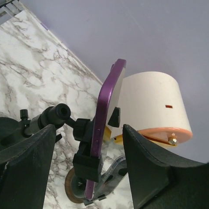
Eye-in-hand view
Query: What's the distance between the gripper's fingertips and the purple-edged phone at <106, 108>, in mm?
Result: 44 millimeters
